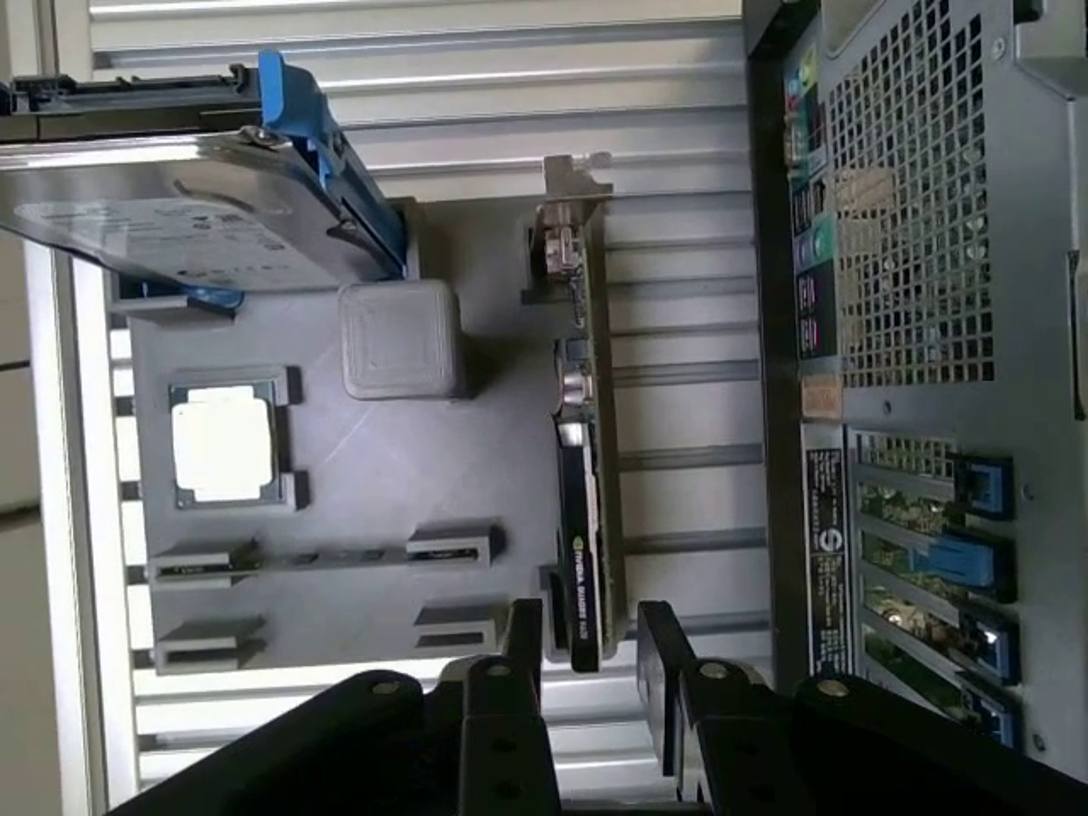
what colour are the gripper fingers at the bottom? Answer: The gripper fingers are black.
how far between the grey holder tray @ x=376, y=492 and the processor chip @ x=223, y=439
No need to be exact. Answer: ~7 centimetres
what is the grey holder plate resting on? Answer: It's resting on a slatted metal surface.
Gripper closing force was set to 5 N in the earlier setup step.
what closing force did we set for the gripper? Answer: 5 N
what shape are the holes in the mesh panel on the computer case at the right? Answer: small squares
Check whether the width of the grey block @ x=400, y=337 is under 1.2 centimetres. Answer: no
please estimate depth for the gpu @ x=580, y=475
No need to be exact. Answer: ~23 centimetres
